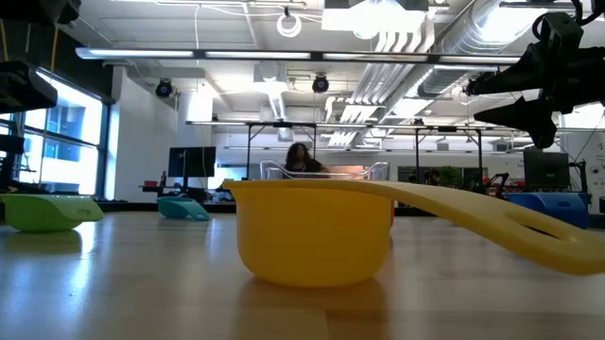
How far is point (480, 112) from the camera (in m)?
0.448
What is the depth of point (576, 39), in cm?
31.9
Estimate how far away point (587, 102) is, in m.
0.380
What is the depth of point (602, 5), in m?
0.379
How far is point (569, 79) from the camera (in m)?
0.368
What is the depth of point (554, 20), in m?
0.341
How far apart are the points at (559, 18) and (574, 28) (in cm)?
2.6
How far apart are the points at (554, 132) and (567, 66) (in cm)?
11.1
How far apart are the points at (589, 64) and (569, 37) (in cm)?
7.7
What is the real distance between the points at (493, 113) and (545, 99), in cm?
6.2
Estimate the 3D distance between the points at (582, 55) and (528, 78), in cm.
8.8
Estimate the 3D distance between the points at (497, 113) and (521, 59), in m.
0.077
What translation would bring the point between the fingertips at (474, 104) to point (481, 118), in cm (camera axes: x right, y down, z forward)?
1.5, 1.9, 0.7
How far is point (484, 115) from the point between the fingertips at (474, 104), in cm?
2.6
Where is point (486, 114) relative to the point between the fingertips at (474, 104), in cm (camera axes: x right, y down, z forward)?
2.2, 1.3, 0.8
